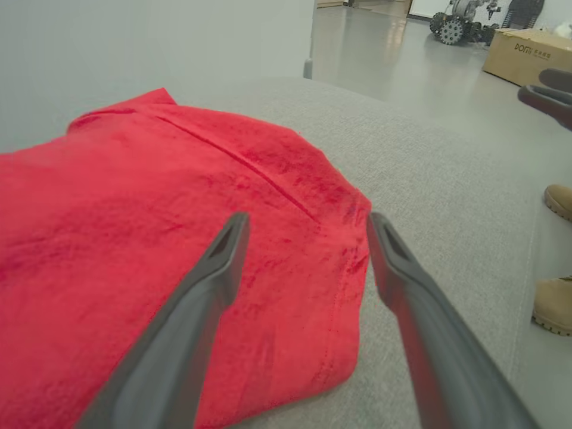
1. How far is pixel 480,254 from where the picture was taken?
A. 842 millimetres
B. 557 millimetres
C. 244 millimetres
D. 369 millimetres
C
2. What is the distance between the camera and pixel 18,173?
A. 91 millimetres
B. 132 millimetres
B
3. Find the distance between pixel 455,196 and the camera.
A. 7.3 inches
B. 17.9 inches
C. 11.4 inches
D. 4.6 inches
C
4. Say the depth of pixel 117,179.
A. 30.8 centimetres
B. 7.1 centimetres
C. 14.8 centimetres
C
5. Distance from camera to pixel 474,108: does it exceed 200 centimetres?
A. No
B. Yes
A
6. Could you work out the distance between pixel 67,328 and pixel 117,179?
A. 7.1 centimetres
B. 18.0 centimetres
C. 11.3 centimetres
A
